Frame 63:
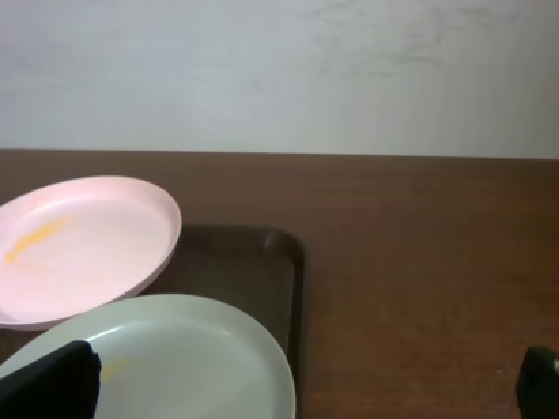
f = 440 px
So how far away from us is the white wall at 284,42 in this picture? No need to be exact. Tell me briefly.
Approximately 551 mm.
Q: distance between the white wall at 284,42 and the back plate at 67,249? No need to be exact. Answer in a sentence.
They're about 345 mm apart.
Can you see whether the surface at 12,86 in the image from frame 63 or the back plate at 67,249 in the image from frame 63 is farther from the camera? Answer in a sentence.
It would be the surface at 12,86 in the image from frame 63.
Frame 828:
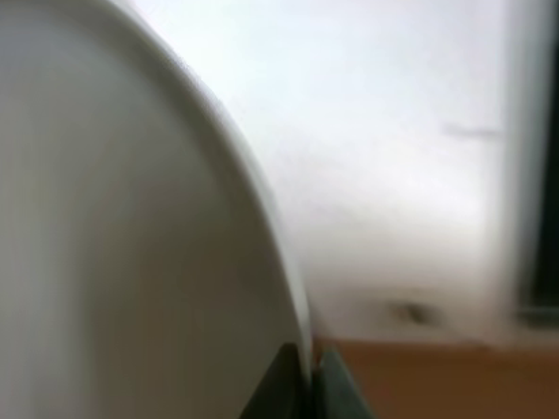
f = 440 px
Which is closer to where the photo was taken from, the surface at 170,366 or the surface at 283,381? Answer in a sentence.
That's the surface at 283,381.
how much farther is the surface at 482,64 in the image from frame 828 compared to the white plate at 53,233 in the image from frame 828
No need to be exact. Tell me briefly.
276 mm behind.
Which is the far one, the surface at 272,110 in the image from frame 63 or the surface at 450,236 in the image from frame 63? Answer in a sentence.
That would be the surface at 272,110 in the image from frame 63.
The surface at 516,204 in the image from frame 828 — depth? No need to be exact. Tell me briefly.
541 mm or so.
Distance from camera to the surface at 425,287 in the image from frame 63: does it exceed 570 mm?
nope
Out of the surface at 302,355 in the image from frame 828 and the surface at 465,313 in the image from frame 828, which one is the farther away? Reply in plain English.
The surface at 465,313 in the image from frame 828, by depth.
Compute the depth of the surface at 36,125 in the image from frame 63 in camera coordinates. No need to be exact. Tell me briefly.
Somewhere near 634 mm.
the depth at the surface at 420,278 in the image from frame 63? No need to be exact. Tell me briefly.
381 mm, roughly.
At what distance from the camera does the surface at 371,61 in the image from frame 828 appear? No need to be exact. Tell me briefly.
Somewhere near 429 mm.
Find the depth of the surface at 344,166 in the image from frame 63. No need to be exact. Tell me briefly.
Looks like 584 mm.
